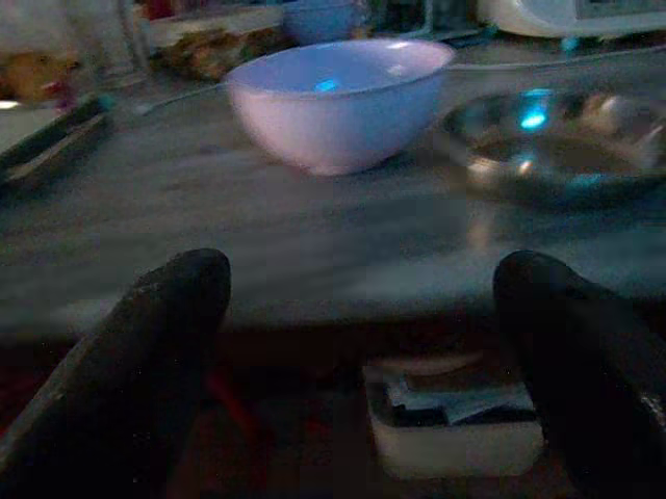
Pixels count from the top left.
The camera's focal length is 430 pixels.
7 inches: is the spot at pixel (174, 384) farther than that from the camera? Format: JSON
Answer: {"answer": false}
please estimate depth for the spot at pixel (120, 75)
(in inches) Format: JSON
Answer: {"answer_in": 22.4}
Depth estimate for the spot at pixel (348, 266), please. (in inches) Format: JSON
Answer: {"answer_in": 8.5}
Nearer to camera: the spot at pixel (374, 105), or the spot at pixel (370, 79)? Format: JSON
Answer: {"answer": "spot at pixel (374, 105)"}
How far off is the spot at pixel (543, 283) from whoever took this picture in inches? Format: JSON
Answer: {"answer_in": 3.3}
